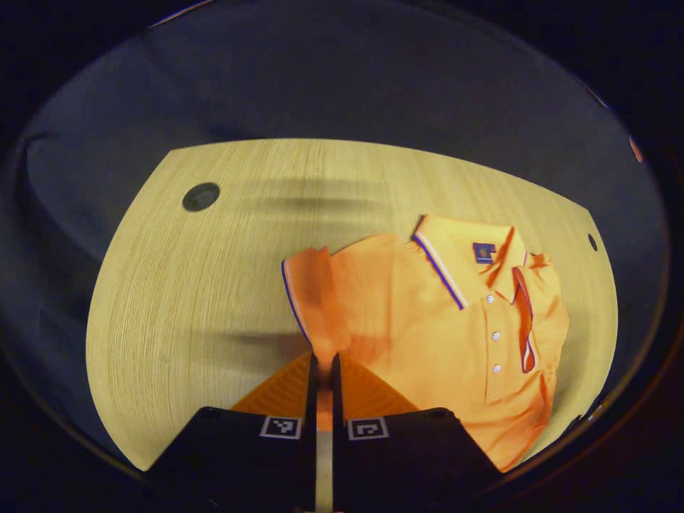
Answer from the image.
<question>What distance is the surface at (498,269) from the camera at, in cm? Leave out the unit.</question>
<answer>23.5</answer>
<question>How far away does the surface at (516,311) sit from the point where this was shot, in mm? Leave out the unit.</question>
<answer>218</answer>
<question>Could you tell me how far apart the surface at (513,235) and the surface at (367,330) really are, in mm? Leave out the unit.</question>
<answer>260</answer>
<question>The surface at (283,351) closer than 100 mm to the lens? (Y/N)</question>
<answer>N.</answer>
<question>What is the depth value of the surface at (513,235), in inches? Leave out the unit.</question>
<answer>10.3</answer>
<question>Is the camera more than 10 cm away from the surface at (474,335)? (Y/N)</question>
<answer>Y.</answer>
